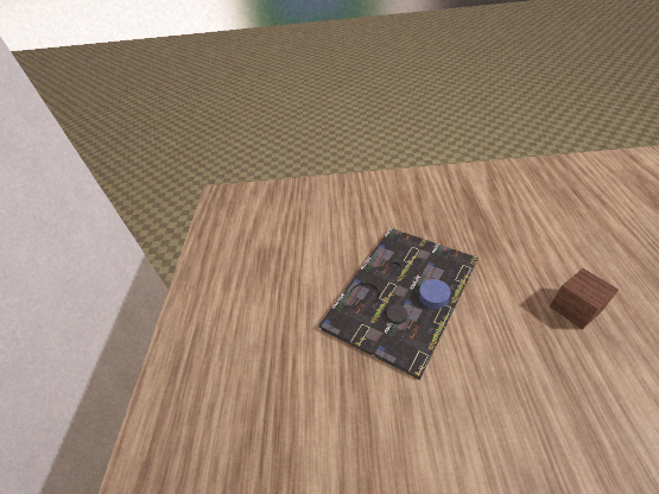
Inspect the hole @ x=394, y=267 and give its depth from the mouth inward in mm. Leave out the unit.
3

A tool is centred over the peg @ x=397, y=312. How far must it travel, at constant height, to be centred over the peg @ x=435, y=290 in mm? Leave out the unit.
55

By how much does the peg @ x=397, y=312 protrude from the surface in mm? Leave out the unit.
6

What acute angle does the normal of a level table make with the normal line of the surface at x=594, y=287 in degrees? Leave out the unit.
0

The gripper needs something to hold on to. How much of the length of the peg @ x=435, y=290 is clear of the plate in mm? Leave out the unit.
12

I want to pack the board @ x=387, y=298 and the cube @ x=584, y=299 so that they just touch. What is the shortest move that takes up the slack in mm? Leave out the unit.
97

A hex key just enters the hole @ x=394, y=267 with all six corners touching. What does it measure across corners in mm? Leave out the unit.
18

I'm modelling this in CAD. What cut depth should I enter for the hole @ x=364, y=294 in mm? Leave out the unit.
4

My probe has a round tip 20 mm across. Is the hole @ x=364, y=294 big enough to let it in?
yep

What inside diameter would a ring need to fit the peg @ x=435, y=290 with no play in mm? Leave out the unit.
36

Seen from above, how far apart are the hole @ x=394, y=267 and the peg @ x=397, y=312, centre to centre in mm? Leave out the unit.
78

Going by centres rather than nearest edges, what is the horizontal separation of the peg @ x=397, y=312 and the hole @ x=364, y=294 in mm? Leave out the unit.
50

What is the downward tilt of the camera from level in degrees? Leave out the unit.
45

